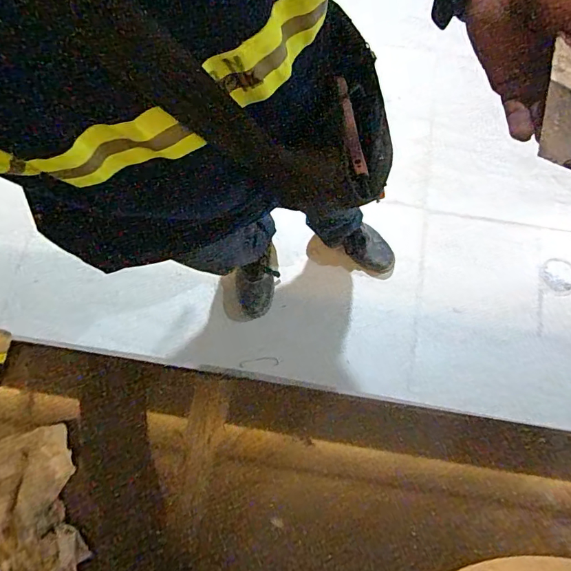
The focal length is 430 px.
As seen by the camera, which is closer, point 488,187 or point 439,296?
point 439,296

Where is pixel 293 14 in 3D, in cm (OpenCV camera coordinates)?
(0.6, -17.8, 25.4)

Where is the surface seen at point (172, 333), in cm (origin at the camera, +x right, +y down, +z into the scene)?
(-32.7, 12.6, 136.2)

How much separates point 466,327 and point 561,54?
118.3 cm

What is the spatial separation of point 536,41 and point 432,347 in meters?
1.14

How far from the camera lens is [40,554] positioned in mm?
489

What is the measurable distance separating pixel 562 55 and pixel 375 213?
1214mm

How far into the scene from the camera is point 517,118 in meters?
0.27

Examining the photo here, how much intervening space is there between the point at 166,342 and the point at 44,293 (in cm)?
41.9

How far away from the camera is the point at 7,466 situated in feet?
1.69

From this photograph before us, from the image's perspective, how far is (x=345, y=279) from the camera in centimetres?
135.8

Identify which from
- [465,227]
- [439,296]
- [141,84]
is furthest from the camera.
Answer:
[465,227]

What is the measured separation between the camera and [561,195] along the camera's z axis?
1.45m

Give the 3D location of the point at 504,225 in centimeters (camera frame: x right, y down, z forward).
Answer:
(82.2, -22.6, 152.6)

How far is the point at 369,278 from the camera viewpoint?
135.6 centimetres

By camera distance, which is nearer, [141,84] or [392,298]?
[141,84]

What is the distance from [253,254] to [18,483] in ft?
2.41

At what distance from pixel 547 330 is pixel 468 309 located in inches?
9.64

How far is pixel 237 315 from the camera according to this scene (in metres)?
1.32

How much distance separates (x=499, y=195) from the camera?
1544 millimetres

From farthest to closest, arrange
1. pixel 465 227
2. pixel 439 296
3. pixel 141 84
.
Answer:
pixel 465 227
pixel 439 296
pixel 141 84

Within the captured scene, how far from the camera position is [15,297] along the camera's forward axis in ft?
4.52

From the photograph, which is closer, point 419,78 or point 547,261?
point 547,261
